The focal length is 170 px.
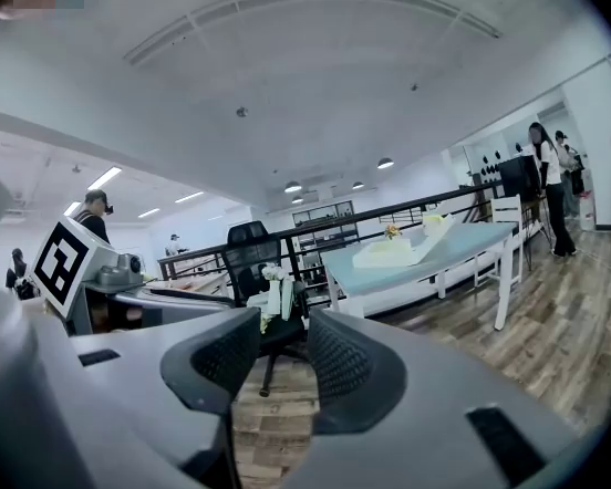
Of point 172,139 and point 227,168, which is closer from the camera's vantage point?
point 172,139

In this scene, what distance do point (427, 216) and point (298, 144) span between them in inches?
153.03

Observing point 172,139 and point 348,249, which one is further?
point 172,139

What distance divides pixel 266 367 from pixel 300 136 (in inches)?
171.94

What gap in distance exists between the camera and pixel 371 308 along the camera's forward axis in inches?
64.11

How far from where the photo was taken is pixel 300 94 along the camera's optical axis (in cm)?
237.1

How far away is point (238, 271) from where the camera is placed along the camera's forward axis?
1.325 meters

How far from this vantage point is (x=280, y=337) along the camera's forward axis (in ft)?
3.168

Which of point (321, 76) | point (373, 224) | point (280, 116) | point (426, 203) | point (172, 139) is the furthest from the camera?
point (373, 224)

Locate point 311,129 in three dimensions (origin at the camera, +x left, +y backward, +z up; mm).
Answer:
(-194, -3441, 2714)

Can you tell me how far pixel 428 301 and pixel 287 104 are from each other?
3770 millimetres

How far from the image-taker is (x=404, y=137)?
4.363 metres

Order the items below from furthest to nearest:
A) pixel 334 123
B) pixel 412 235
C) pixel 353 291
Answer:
pixel 334 123, pixel 412 235, pixel 353 291

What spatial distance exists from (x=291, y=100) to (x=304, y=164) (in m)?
2.565

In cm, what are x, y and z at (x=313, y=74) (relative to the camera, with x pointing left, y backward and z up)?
(-21.6, -198.9, 282.7)

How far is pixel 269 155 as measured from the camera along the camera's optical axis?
13.245 ft

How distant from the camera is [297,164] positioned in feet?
16.146

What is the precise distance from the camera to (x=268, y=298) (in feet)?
3.865

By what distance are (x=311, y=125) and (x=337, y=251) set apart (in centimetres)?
338.5

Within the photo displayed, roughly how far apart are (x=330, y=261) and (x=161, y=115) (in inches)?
111.11

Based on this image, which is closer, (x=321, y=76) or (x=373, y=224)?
(x=321, y=76)

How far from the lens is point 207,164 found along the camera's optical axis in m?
2.713

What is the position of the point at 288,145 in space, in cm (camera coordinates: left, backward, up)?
(40.8, -382.5, 254.4)
